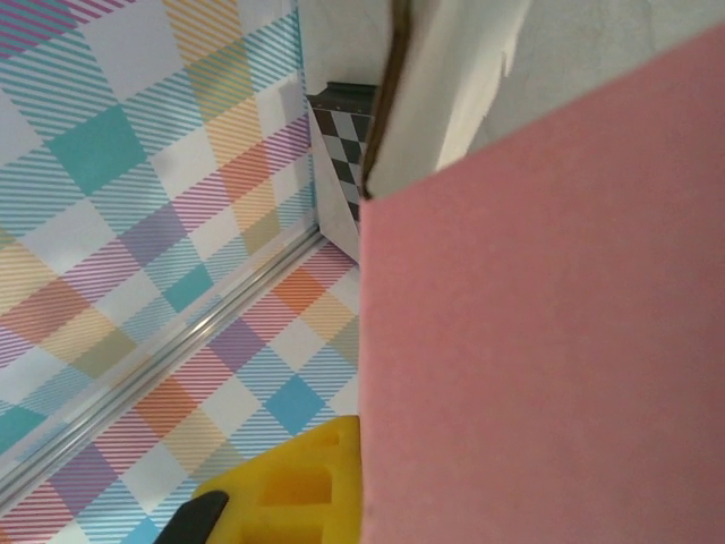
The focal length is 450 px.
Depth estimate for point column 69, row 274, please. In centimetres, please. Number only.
59.2
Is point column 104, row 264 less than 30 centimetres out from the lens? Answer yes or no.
no
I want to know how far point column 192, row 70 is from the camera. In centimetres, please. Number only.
53.4
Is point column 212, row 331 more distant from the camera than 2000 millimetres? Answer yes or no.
no
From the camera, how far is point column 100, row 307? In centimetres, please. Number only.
67.3
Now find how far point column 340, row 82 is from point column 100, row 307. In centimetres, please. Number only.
48.8
